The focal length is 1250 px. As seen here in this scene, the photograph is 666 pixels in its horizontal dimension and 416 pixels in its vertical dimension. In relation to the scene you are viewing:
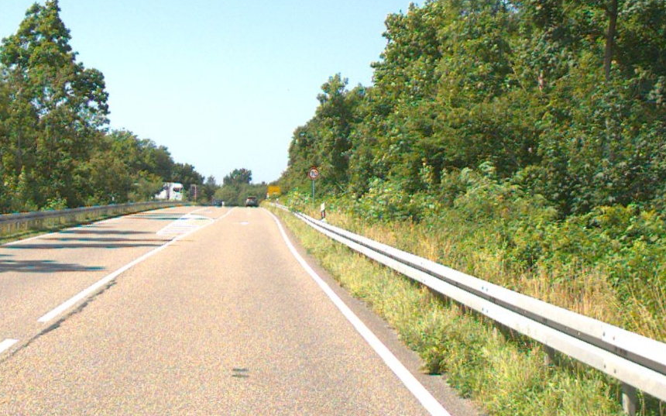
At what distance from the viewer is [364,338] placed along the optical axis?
13.8 meters

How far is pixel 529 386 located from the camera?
9244 mm

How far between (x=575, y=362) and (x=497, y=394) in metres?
0.78

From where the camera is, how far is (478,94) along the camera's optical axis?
2038 inches

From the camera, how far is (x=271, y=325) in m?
14.9

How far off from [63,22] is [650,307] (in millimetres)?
68987

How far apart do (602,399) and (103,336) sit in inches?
268

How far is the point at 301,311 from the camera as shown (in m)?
16.7

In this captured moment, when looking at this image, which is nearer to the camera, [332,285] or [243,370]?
[243,370]

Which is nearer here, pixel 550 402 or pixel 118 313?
pixel 550 402

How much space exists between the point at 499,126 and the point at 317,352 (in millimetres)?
32806

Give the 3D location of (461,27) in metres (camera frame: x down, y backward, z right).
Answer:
(-7.22, -52.92, 5.40)

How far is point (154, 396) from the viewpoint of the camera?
9640 millimetres

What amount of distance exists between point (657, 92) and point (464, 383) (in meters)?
26.8

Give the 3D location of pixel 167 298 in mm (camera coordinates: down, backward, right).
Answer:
(1268, -18200, -2424)

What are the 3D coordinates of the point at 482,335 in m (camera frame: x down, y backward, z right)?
(1.14, -11.92, 1.42)

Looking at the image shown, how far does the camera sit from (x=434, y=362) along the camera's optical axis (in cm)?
1135

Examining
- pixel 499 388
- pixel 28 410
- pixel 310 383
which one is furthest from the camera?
pixel 310 383

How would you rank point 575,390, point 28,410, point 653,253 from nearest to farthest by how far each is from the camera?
point 575,390, point 28,410, point 653,253

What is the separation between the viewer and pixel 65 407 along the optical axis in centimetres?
915

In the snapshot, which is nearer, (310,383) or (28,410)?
(28,410)

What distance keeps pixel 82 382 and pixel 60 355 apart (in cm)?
163

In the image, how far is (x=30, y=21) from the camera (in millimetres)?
77976
